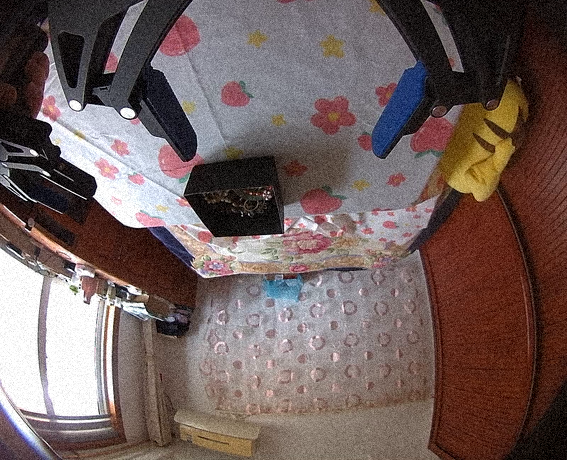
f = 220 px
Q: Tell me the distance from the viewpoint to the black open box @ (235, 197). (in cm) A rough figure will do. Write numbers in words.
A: thirty-three centimetres
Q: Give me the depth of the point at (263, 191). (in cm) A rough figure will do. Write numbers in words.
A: thirty-three centimetres
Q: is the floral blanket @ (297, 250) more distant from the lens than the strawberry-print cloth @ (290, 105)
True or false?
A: true
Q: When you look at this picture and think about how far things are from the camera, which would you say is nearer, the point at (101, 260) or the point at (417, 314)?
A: the point at (101, 260)
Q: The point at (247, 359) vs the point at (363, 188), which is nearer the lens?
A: the point at (363, 188)
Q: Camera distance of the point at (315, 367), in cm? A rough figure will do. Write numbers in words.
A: one hundred sixty-five centimetres
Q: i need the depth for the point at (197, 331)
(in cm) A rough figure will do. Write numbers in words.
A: one hundred ninety-five centimetres
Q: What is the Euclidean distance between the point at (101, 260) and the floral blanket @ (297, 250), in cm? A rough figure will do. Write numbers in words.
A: one hundred twenty-eight centimetres
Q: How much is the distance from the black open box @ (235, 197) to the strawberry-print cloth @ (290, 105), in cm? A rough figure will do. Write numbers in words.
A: seventeen centimetres
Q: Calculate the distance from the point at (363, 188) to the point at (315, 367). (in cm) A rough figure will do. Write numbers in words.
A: one hundred ninety-three centimetres
